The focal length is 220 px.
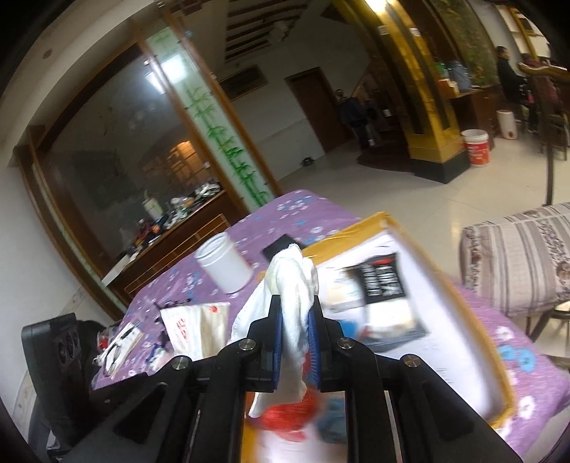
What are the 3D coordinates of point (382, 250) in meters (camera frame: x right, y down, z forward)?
(0.138, 0.007, 0.310)

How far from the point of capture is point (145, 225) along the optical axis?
1293 millimetres

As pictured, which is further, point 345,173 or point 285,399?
point 345,173

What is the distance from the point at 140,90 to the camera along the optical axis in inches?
37.39

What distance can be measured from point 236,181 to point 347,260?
125.1cm

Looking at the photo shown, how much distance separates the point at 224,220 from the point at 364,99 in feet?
9.183

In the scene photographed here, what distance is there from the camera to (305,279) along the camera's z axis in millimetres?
122

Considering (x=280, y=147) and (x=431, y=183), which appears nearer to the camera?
(x=431, y=183)

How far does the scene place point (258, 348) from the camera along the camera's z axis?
0.079 meters

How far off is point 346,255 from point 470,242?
0.381m

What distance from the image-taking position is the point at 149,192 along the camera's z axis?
129.3 centimetres

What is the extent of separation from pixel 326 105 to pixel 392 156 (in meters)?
2.765

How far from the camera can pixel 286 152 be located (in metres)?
4.428

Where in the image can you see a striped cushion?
(516, 256)

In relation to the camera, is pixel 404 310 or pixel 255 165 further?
pixel 255 165

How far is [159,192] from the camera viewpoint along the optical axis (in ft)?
4.299

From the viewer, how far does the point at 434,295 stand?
20.0 centimetres

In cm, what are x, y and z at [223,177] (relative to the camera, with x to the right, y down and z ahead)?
(-41.6, -42.4, 127.0)

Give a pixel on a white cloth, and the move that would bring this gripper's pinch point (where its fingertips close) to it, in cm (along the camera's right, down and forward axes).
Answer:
[293,285], offset (0.1, -1.5, -1.2)
